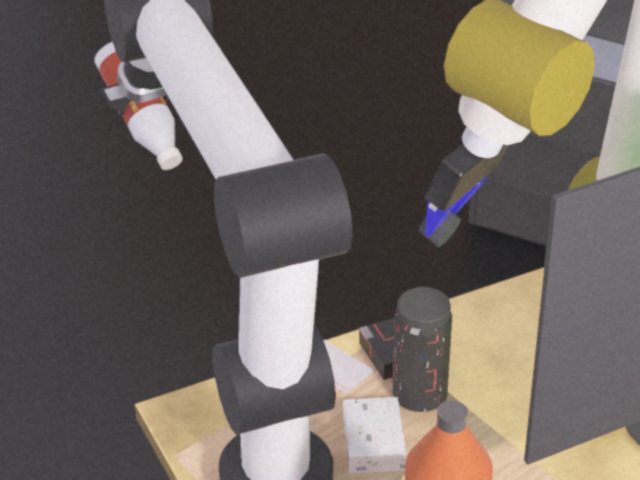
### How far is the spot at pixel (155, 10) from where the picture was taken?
2.04 m

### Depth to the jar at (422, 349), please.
2.03 m

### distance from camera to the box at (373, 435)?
2.03 m

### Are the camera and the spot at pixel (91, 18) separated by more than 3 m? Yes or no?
yes

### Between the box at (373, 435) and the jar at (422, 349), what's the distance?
0.12 m

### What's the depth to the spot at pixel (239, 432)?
1.87 m

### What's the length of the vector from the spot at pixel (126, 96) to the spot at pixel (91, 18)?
1.91 m

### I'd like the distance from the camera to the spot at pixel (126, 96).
2.22 m

